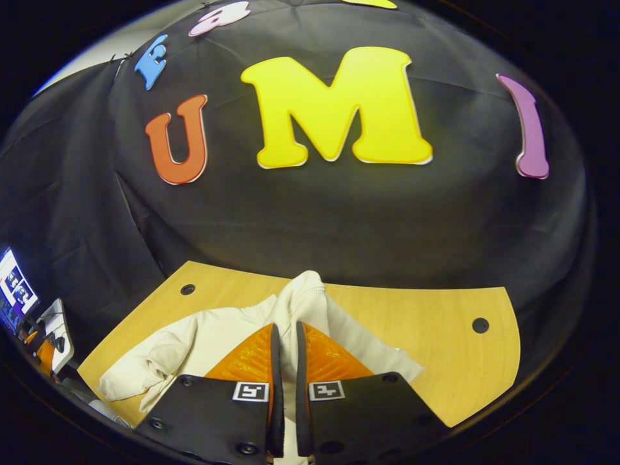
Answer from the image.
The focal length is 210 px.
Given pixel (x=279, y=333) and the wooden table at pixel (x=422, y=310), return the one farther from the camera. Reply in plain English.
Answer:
Between the wooden table at pixel (x=422, y=310) and pixel (x=279, y=333), the one that lies farther from the camera is the wooden table at pixel (x=422, y=310).
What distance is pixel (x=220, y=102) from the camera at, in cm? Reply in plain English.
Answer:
Relative to the camera, pixel (x=220, y=102) sits at a depth of 40.5 centimetres.
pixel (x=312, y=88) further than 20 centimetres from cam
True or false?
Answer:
True.
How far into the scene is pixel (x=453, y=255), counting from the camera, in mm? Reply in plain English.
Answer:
The range from the camera to pixel (x=453, y=255) is 455 millimetres.
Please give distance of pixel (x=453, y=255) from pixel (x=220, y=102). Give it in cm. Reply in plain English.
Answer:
The vector from pixel (x=453, y=255) to pixel (x=220, y=102) has a length of 76.8 centimetres.
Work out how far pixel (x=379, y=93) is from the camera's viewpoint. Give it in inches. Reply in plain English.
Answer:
The distance from the camera to pixel (x=379, y=93) is 12.4 inches.
